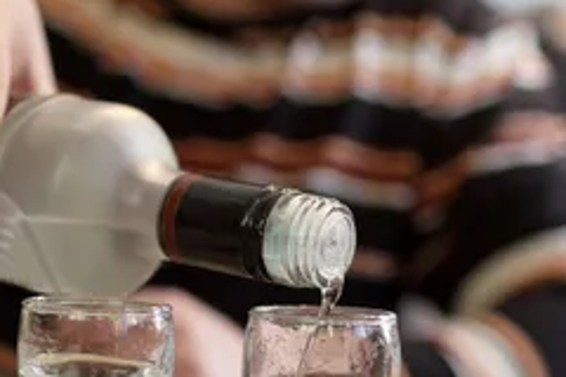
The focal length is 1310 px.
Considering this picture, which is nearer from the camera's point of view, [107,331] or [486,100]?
[107,331]

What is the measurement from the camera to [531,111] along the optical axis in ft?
4.51

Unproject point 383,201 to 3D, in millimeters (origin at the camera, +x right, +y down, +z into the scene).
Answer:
(104, 14, 1395)

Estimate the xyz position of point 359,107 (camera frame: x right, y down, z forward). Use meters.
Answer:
(0.08, -0.08, 1.39)

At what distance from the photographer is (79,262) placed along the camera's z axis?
2.07 ft

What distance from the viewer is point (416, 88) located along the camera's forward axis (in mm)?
1405

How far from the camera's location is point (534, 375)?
1.08 meters

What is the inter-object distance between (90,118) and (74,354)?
0.14 meters

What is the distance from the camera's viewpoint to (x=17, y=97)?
65cm

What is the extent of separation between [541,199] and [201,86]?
1.19ft

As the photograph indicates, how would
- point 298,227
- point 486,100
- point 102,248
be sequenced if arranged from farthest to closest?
1. point 486,100
2. point 102,248
3. point 298,227

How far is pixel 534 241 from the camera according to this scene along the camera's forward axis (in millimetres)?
1260

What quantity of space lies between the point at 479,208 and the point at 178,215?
806mm

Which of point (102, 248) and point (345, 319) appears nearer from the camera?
point (345, 319)

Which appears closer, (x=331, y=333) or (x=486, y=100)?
(x=331, y=333)

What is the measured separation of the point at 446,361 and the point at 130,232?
1.61 feet

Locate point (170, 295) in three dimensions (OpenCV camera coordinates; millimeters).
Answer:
(-86, 82, 1004)

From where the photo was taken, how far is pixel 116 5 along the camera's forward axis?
139 cm

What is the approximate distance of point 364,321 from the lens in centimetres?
51

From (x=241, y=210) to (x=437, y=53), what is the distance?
3.08 ft

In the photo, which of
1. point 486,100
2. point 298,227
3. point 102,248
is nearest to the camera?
point 298,227

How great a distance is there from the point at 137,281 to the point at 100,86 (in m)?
0.76

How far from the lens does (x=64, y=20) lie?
1.38 metres
